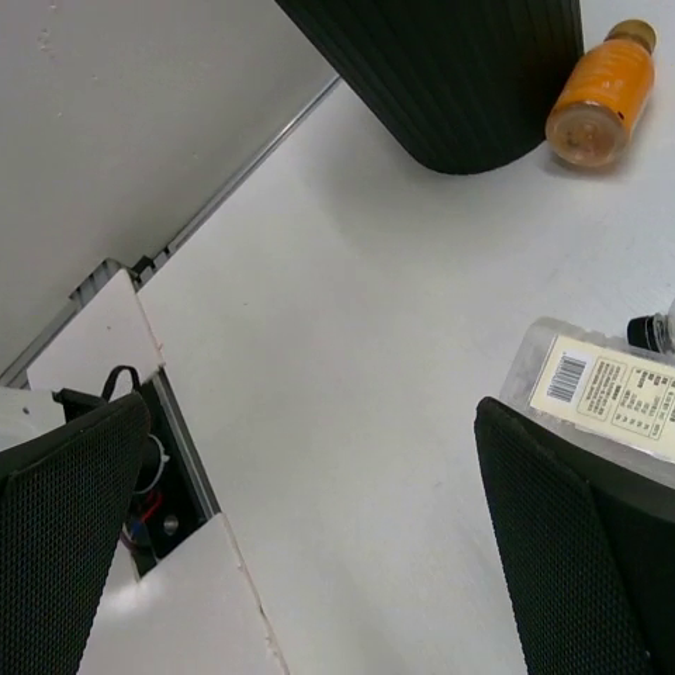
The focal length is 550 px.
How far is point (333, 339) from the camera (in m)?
0.55
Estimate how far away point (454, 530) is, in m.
0.43
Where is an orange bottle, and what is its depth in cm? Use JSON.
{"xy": [591, 123], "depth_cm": 41.3}
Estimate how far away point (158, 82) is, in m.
0.65
